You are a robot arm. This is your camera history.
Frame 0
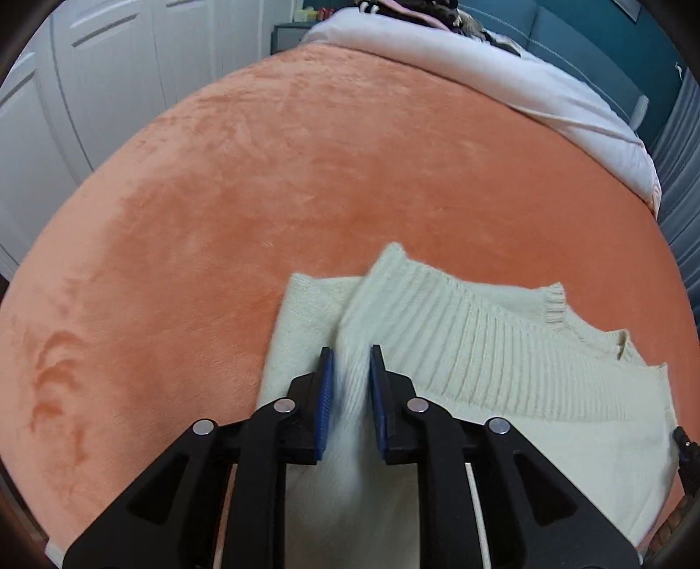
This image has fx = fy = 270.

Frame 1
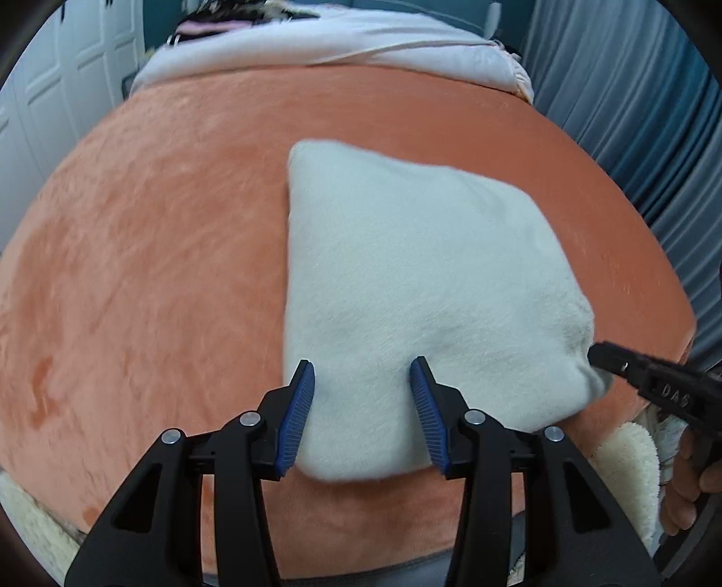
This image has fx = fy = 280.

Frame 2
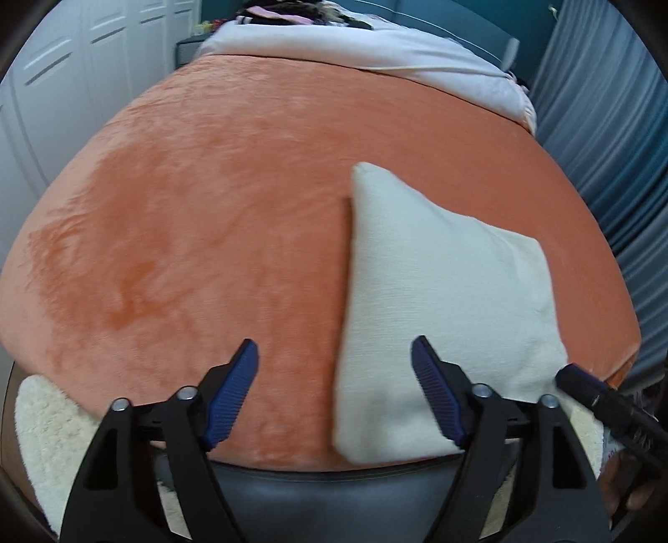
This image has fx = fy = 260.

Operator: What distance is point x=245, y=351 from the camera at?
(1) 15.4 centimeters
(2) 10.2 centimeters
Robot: (2)
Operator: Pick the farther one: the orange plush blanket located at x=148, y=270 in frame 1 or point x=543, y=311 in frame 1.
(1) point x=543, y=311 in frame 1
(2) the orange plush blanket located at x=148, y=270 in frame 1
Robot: (2)
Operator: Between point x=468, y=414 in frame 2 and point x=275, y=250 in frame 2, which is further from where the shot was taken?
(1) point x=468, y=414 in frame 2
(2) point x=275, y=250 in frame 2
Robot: (2)
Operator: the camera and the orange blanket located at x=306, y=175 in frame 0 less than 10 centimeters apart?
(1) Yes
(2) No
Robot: (2)
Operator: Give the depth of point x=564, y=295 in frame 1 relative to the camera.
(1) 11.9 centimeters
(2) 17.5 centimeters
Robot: (2)
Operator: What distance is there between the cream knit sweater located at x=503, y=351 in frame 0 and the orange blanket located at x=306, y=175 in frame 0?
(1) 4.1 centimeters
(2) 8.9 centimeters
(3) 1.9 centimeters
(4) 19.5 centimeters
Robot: (4)
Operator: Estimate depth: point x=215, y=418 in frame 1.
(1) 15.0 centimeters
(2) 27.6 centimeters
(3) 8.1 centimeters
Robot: (1)
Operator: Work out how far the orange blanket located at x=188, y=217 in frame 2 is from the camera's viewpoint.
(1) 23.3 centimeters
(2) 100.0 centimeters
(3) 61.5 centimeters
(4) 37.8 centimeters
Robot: (1)
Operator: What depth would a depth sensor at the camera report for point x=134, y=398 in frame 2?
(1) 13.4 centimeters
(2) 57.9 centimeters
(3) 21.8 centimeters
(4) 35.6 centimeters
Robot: (1)
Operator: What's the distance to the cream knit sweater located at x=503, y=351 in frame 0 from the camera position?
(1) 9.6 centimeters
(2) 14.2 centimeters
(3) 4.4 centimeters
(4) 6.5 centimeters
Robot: (2)
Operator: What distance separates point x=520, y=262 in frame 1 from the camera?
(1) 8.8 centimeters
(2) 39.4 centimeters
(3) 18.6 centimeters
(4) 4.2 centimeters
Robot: (3)
